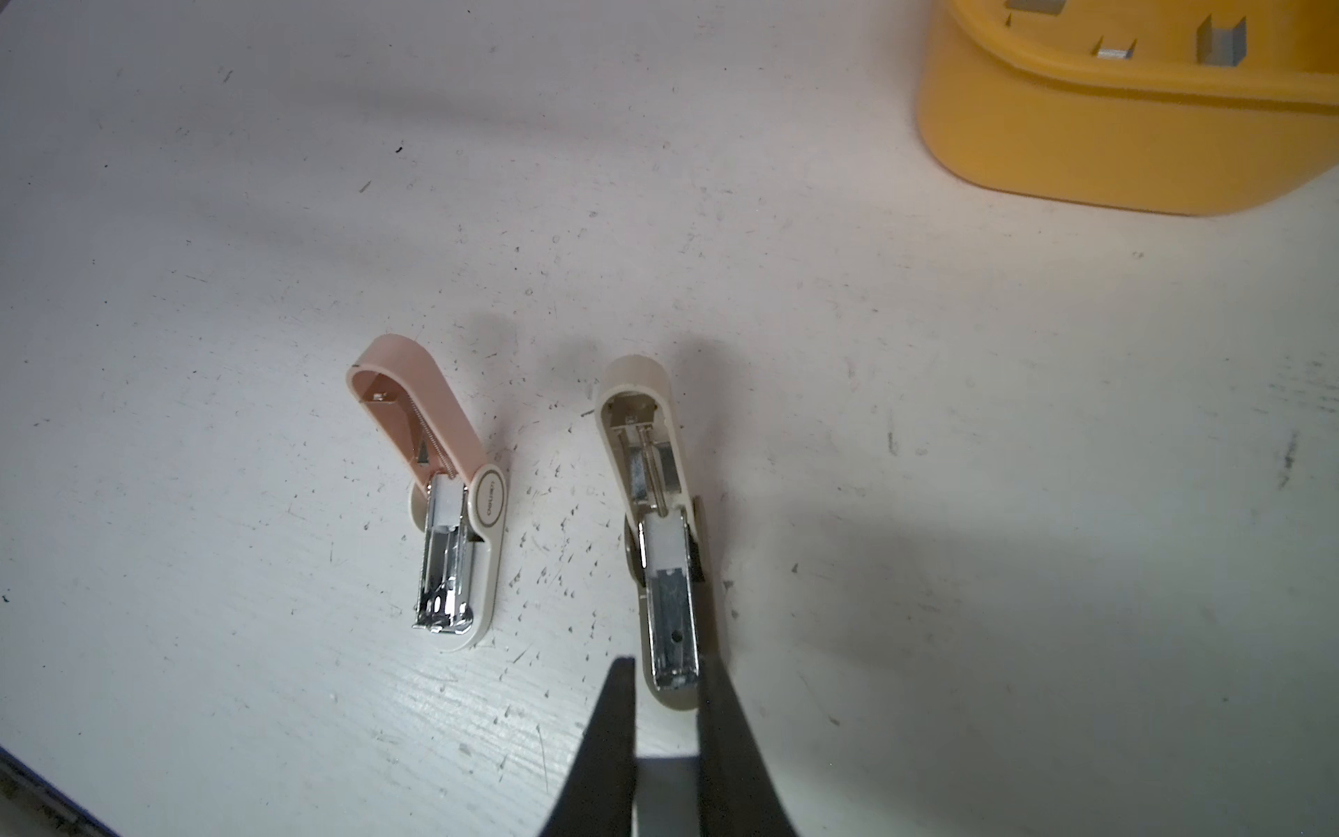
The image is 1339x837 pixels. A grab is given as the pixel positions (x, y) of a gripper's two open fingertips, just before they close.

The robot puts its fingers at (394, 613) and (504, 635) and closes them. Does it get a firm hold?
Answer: No

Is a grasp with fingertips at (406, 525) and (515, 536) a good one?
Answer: Yes

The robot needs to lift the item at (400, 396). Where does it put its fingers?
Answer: [[398, 564], [448, 323]]

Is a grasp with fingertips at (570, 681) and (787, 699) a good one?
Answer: No

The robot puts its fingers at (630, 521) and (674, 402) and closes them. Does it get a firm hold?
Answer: No

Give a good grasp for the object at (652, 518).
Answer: [[595, 468], [712, 452]]

